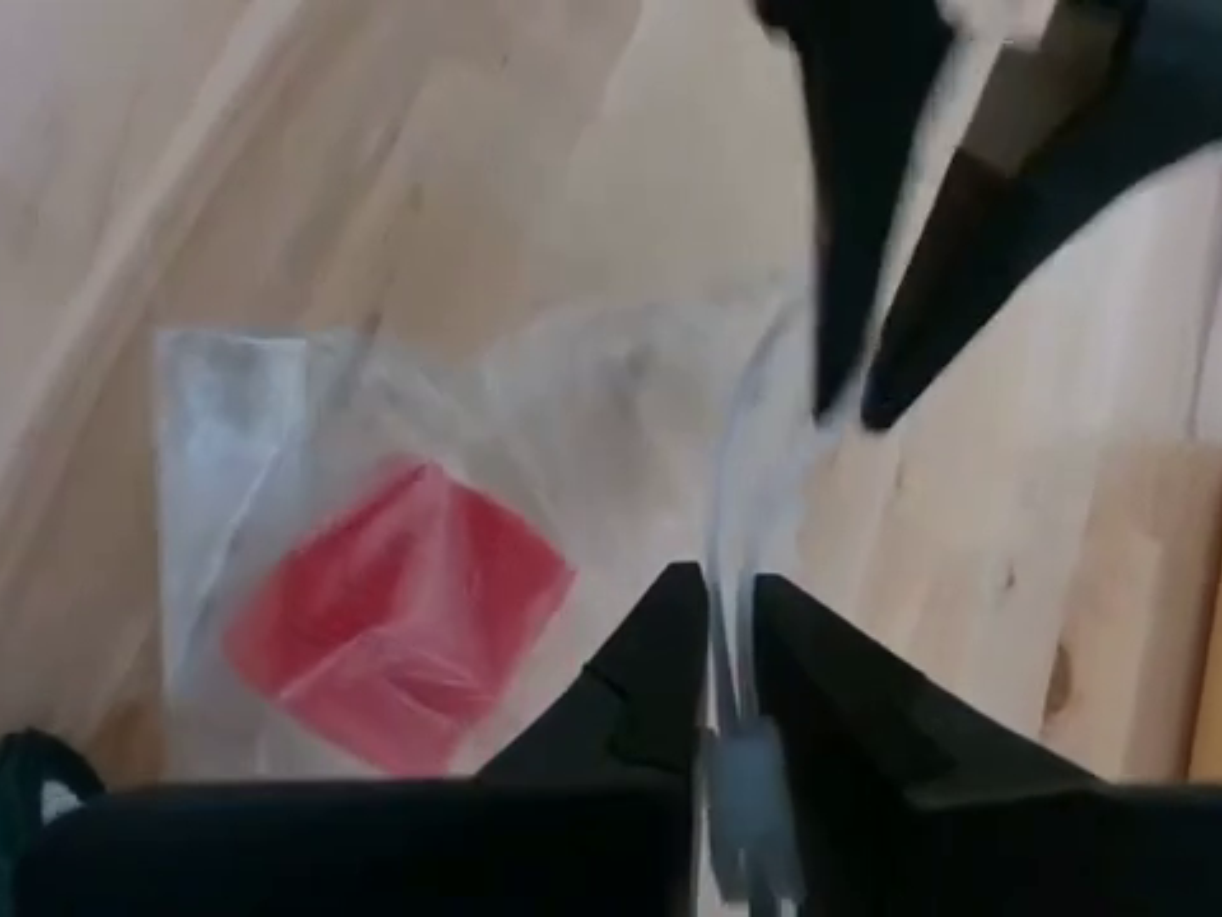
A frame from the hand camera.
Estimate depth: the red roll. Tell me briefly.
Depth: 18.8 centimeters.
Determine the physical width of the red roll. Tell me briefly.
The red roll: about 5.8 centimeters.
